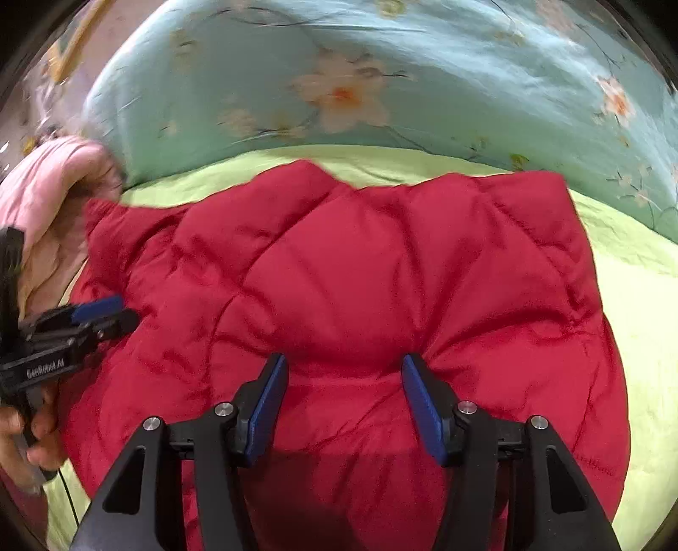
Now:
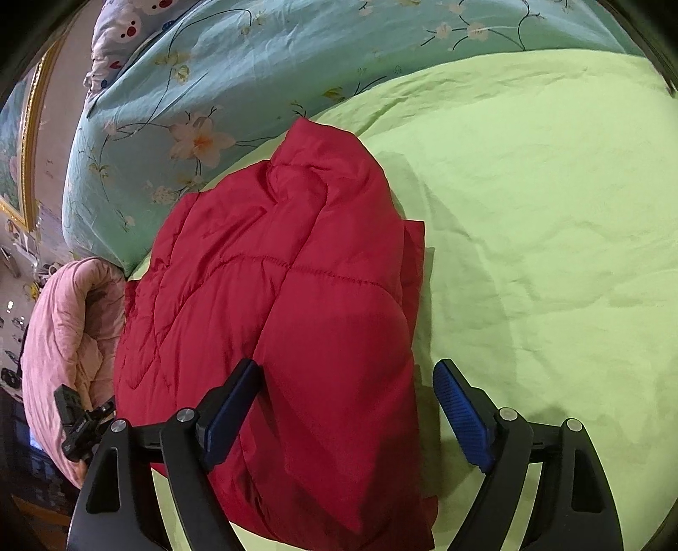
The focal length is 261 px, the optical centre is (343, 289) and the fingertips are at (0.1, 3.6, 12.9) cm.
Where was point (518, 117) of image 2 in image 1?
[642, 299]
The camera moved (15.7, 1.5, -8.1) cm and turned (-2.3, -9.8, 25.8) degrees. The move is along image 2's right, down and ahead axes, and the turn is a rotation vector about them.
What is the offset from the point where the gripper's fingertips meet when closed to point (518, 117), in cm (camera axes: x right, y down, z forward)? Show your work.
Match in image 1: (642, 299)
Lens distortion: too large to triangulate
Depth by eye ≈ 15.6 cm
Right of the camera ≈ 15.7 cm
Down from the camera ≈ -15.6 cm
Offset = (right, down, depth) − fingertips = (15.7, -15.6, 15.6) − (0.1, 3.6, 12.9) = (15.6, -19.2, 2.7) cm
Between the fingers? no
